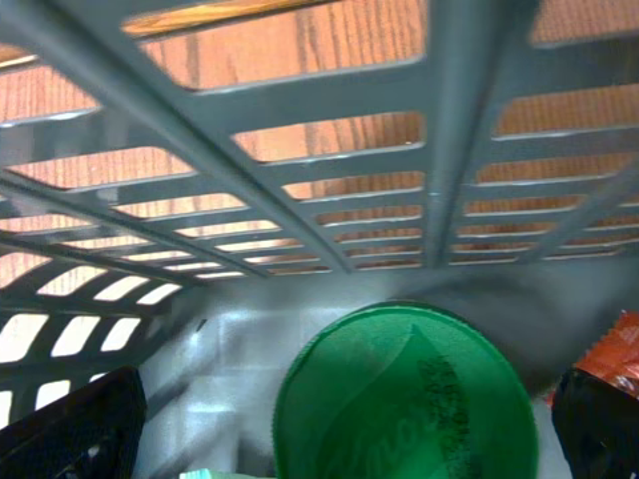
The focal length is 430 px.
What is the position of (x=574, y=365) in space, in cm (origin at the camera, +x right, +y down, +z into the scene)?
(10.2, 5.0, 16.5)

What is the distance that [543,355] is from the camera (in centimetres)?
17.1

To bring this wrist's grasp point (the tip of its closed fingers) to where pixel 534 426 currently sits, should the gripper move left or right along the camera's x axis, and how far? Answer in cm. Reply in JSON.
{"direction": "right", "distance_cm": 4.5}

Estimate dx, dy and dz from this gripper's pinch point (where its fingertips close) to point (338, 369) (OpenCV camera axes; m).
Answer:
(0.000, -0.001, 0.014)

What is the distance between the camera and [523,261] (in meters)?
0.163

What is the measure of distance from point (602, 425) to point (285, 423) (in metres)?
0.070

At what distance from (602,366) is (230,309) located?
0.158 metres

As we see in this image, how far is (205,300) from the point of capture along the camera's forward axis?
0.203m

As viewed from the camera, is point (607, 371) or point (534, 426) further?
point (607, 371)

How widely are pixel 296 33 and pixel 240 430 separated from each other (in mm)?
214

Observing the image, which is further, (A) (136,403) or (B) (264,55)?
(B) (264,55)

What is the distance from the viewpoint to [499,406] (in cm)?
9.9

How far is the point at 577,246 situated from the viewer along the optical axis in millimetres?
141

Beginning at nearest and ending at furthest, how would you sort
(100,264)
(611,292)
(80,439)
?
(80,439) → (100,264) → (611,292)

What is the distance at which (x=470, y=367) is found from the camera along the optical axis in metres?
0.102

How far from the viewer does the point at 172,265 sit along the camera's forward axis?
0.507 ft

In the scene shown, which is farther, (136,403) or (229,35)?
(229,35)

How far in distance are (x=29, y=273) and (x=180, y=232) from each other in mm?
53

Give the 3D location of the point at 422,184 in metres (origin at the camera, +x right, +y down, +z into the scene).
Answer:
(0.019, -0.010, 0.079)

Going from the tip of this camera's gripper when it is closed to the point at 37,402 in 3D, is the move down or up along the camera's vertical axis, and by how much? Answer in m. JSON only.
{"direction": "down", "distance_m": 0.026}

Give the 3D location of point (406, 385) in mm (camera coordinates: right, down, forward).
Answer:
(22, 36, 105)

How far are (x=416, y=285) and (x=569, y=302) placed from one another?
62 mm

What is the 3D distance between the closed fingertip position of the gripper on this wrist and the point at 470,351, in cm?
3.3

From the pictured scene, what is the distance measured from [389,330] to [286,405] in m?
0.032

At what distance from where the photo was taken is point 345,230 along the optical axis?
0.379 feet

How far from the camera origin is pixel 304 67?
0.814ft

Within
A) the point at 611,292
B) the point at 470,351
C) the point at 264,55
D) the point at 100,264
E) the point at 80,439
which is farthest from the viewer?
the point at 264,55
